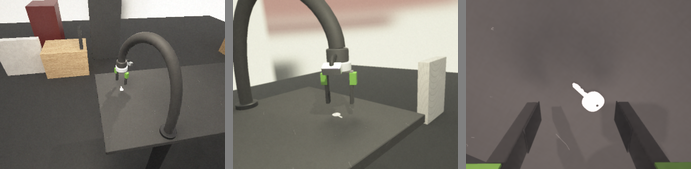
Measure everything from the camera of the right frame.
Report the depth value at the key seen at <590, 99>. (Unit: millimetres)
181 millimetres.
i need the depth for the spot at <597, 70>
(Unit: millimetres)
171 millimetres.
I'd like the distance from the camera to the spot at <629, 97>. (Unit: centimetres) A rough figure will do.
19 centimetres.
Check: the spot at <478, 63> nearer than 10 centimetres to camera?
Nope.
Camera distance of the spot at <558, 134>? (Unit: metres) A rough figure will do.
0.20 metres.
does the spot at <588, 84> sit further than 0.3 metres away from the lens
Nope.
